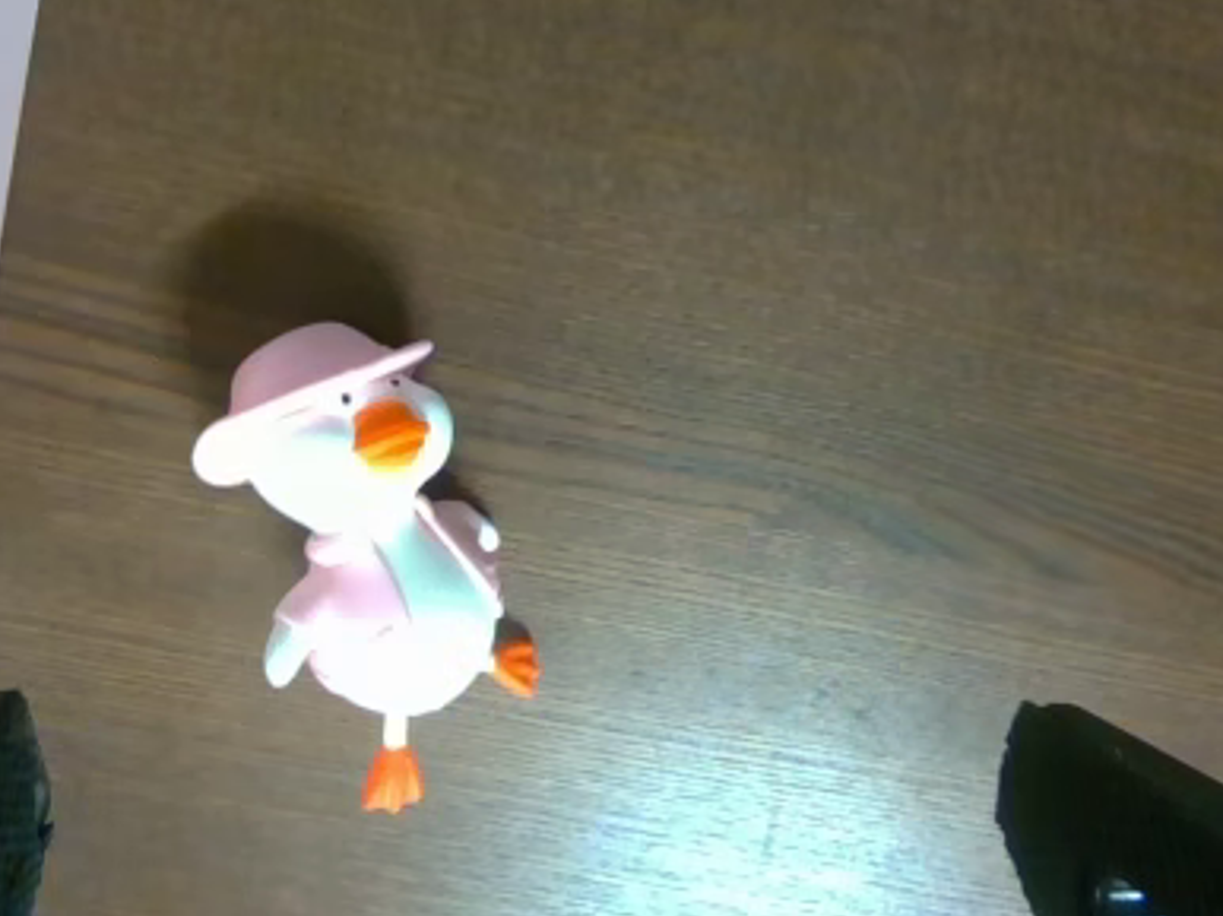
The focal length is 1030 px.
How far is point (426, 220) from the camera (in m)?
0.293
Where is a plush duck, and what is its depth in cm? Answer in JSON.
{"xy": [331, 435], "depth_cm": 24.6}
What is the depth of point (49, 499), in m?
0.294
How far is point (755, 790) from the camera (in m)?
0.323
